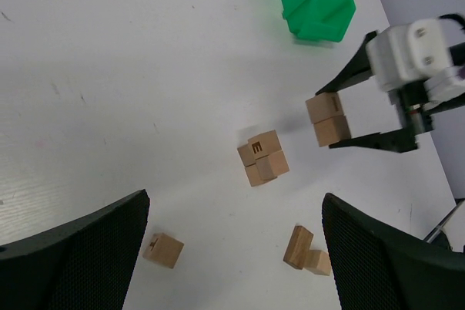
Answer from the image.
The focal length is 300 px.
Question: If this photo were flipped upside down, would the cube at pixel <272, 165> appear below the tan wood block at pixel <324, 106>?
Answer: No.

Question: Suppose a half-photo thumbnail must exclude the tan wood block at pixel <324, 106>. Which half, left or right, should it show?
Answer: Left.

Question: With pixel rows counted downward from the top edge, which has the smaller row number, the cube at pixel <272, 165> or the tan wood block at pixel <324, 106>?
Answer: The tan wood block.

